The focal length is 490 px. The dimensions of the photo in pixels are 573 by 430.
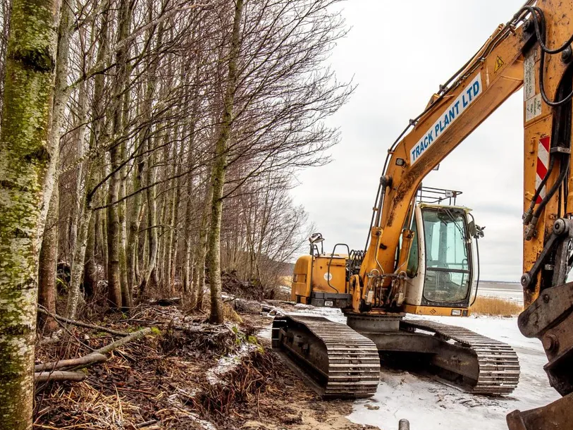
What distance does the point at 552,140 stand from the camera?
3.86 metres

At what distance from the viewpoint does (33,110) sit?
2.19m

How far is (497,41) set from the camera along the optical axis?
528 centimetres

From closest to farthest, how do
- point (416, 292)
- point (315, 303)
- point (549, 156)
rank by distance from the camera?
1. point (549, 156)
2. point (416, 292)
3. point (315, 303)

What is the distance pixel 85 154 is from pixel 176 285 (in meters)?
14.1

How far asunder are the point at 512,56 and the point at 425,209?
3.06m

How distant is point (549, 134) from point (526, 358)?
7090 millimetres

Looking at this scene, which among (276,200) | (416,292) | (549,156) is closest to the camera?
(549,156)

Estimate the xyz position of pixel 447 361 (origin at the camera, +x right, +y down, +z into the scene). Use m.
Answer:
(2.45, 2.22, 7.11)

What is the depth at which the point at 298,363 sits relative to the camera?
808 centimetres

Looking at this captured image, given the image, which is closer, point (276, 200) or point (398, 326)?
point (398, 326)

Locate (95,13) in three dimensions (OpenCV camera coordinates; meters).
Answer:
(-1.70, -1.82, 4.90)

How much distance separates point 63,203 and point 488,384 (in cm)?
1211

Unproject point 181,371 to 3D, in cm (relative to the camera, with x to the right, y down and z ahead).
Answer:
(-114, 175, 554)

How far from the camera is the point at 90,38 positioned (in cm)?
756

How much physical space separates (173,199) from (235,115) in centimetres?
693

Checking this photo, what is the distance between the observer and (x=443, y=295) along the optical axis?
726 cm

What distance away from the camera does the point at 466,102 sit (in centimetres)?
590

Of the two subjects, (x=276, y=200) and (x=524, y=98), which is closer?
(x=524, y=98)

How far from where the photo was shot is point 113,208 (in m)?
8.76

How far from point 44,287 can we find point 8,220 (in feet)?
13.2

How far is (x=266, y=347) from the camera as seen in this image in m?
9.22

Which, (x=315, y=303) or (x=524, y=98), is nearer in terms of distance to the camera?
(x=524, y=98)
